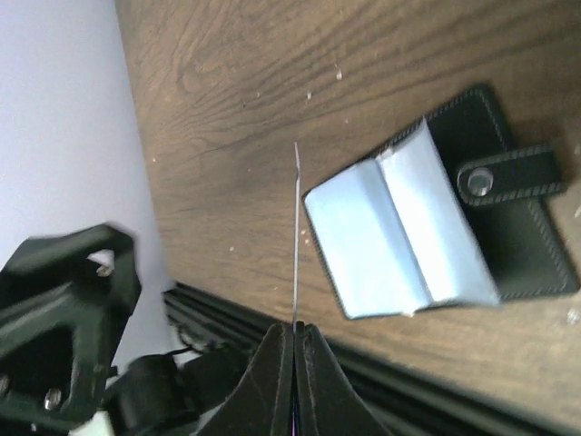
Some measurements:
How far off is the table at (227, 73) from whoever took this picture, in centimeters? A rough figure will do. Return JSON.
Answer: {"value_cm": 35}
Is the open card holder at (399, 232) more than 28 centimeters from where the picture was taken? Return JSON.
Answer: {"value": false}
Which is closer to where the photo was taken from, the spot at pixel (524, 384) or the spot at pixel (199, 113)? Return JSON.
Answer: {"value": "spot at pixel (524, 384)"}
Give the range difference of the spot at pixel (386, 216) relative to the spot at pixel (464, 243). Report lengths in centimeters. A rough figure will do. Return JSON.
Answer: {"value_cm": 3}
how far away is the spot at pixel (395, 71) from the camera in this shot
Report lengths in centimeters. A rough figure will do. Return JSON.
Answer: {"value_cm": 20}
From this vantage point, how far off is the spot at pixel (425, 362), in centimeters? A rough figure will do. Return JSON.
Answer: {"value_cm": 23}
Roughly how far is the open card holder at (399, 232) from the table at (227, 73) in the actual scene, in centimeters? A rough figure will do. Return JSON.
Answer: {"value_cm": 24}
